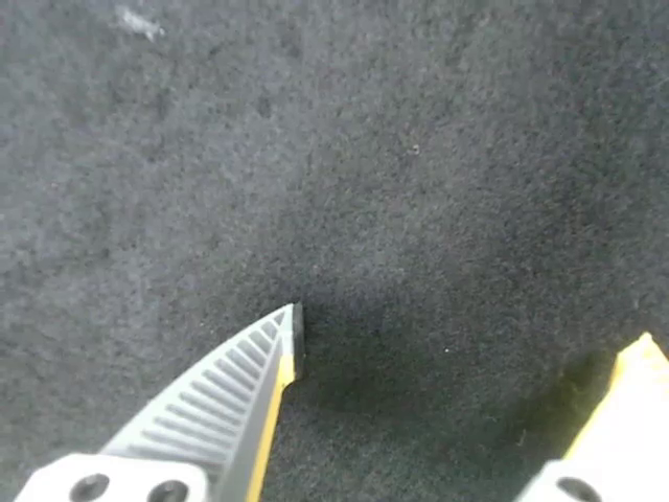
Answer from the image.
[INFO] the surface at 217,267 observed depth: 108 mm
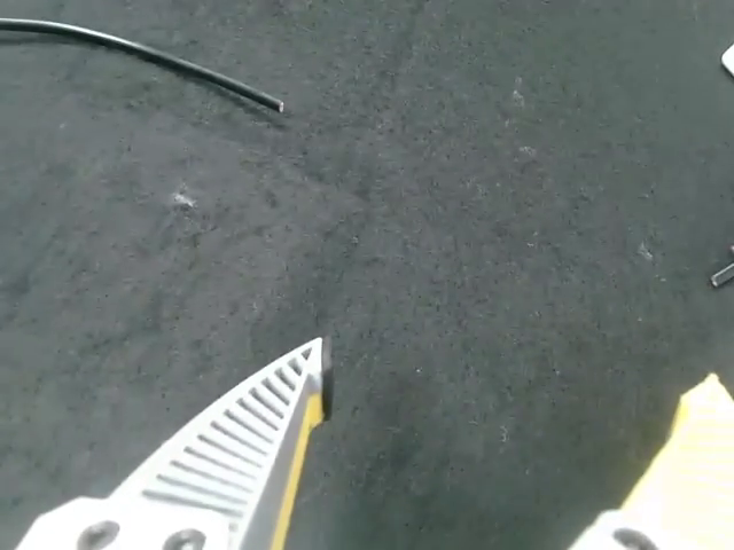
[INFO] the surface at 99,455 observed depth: 152 mm
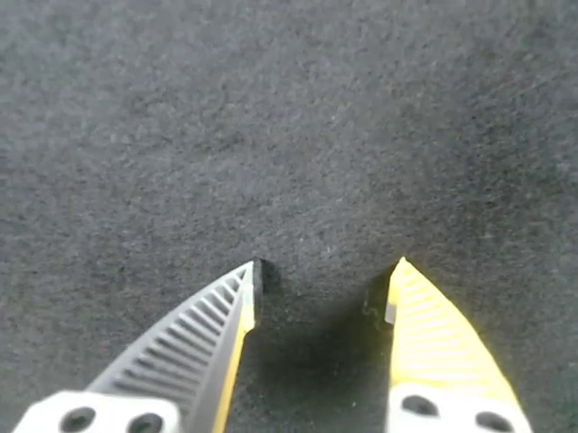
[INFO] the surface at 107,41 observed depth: 99 mm
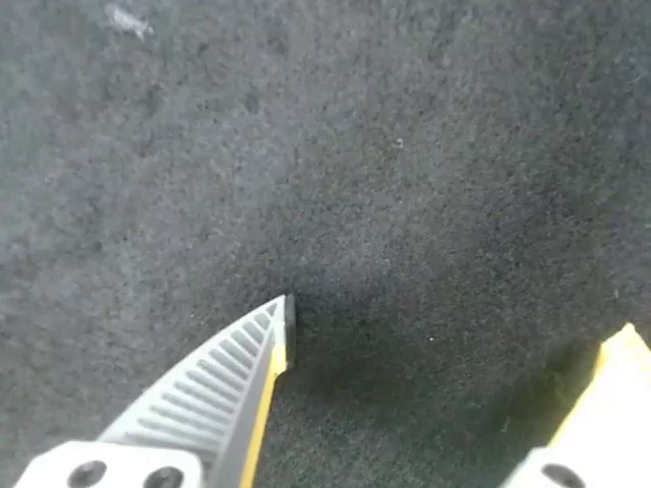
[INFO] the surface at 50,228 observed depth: 111 mm
